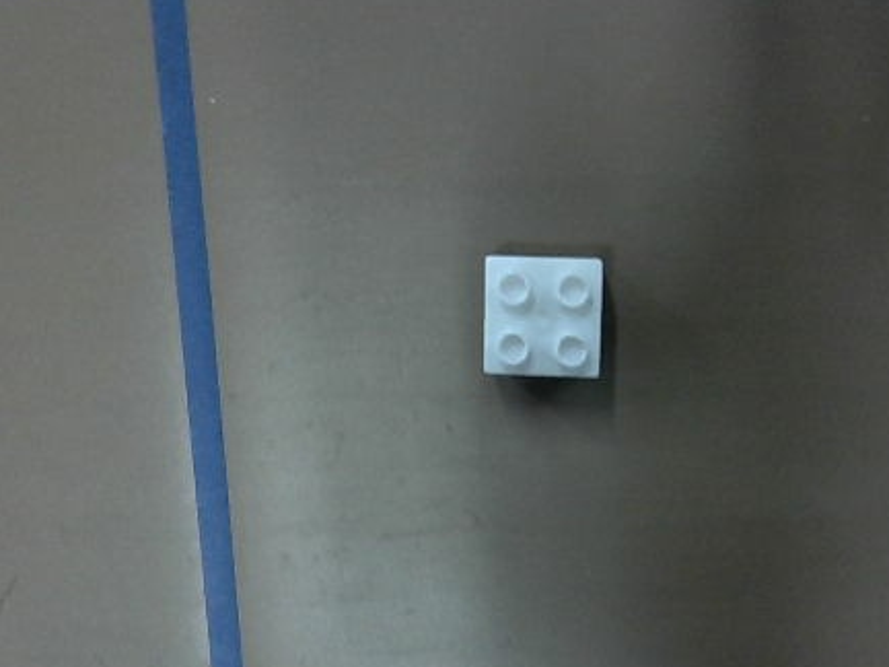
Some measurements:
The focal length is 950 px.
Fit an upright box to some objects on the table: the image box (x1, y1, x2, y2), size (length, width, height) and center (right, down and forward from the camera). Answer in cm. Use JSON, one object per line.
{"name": "white toy brick", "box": [484, 255, 603, 379], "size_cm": [3.4, 3.3, 1.8], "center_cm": [2.9, -0.5, 28.1]}

